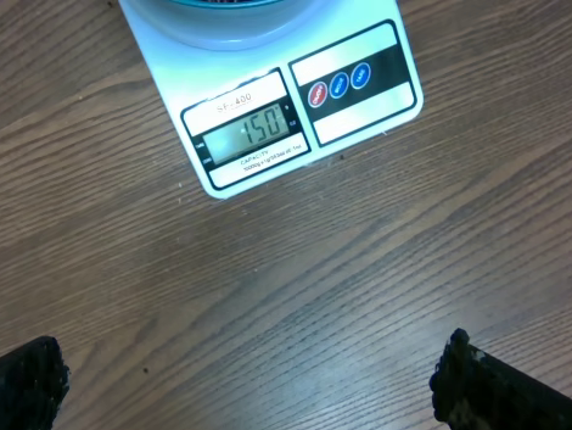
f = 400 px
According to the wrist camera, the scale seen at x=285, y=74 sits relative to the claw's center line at 46 mm up.
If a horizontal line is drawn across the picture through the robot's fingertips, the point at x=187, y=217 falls above it.
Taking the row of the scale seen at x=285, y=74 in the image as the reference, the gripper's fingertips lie below it.
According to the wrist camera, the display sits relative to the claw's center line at 14 mm up.
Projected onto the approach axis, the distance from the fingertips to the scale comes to 188 mm.
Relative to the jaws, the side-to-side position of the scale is 17 mm to the right.
